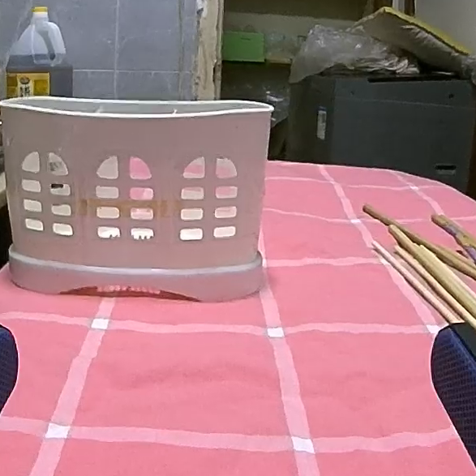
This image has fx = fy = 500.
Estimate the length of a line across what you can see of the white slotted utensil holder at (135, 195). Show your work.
Real size ≈ 17.5 cm
Opposite edges: (9, 199), (263, 201)
Apparent size = √((263 - 9)² + (201 - 199)²) = 254 px
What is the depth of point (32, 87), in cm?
88.6
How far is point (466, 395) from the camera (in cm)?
9.0
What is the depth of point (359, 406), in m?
0.221
